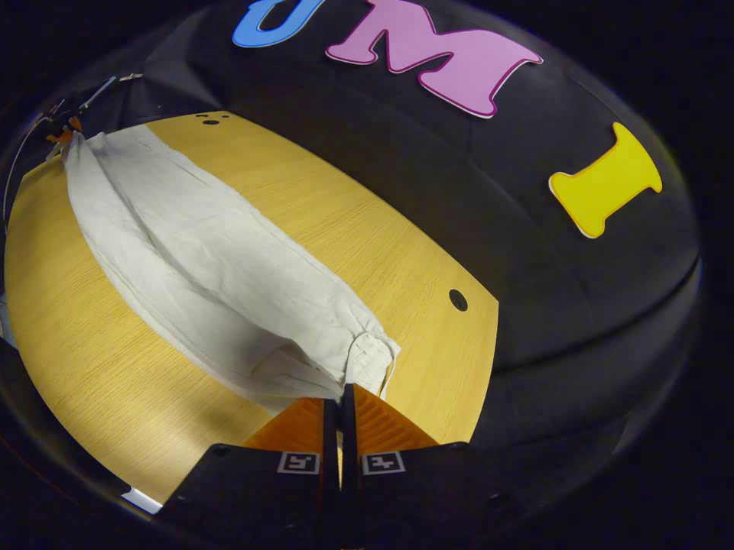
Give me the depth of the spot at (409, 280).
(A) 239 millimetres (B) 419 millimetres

(B)

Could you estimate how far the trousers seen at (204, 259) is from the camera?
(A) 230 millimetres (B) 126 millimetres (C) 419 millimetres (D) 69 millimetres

(A)

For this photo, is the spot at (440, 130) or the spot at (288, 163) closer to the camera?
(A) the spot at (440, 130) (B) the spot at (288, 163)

(A)

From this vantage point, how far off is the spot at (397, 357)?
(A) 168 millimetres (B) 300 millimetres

(B)

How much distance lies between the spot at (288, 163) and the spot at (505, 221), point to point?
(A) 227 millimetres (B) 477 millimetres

(B)

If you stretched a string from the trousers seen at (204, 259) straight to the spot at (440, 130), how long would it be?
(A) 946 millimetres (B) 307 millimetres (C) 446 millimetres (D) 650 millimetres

(C)

